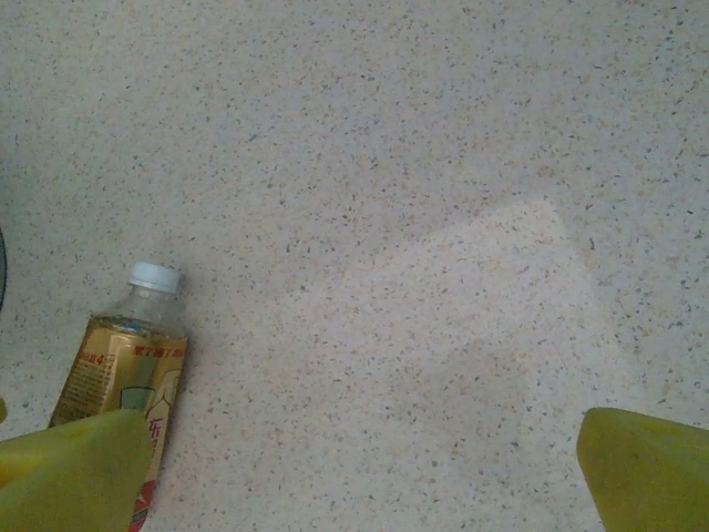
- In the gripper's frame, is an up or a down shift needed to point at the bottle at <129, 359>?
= down
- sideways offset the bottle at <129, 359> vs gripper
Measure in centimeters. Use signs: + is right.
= -14.2
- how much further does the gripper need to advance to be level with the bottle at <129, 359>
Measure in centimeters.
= 14.5
